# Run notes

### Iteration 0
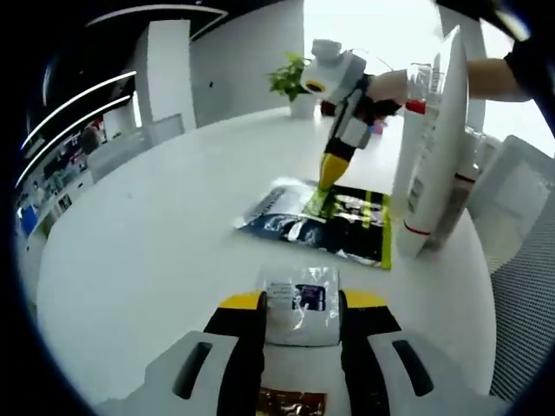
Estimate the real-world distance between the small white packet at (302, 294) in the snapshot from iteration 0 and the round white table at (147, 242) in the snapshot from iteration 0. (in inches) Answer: 7.5
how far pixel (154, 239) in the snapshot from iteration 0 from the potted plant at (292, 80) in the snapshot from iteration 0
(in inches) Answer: 35.4

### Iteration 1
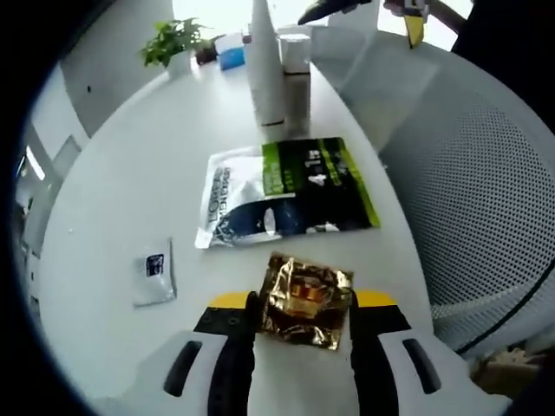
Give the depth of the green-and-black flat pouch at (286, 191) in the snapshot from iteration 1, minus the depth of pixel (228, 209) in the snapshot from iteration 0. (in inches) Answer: -2.0
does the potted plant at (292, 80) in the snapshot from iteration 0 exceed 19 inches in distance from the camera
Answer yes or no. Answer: Yes.
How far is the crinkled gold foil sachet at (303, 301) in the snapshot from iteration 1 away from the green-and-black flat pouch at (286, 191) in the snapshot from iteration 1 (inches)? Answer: 3.7
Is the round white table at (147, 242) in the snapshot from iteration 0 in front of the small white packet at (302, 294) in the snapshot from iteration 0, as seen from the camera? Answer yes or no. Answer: No.
